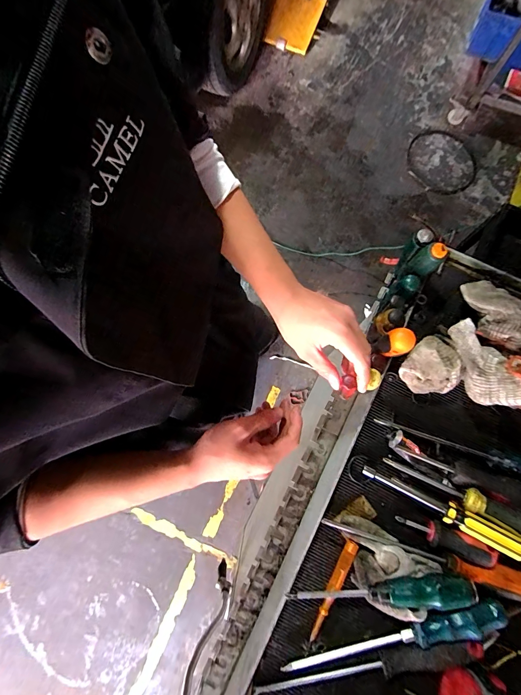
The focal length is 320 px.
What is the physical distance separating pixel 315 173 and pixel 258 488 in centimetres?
153.5

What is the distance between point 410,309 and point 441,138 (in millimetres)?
1767

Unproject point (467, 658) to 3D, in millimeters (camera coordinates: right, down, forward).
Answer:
(217, 325, 337)

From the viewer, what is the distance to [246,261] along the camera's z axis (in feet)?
1.22

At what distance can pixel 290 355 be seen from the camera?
143.4cm

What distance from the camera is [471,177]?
5.360 ft

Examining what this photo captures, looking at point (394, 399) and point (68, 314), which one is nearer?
point (68, 314)

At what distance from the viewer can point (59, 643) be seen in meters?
1.24

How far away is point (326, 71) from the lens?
1.80 m

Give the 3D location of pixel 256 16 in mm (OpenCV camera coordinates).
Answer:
(-21, -1656, 1610)

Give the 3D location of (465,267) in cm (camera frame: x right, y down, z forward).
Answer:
(30.3, -11.7, 47.4)

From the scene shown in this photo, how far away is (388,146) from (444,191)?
37.3 centimetres

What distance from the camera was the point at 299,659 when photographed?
13.89 inches

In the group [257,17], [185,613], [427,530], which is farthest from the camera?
[257,17]

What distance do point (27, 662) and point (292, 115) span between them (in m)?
2.72

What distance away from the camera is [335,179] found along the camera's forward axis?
164.9cm

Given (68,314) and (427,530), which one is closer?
(68,314)

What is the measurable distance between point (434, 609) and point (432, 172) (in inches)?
74.29

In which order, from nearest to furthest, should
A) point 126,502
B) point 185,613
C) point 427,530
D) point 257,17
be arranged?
1. point 126,502
2. point 427,530
3. point 185,613
4. point 257,17

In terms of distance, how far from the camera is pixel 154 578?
1.27 metres

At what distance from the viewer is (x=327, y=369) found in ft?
1.24

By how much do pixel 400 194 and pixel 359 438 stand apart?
1.62 m

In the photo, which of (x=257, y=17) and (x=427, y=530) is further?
(x=257, y=17)
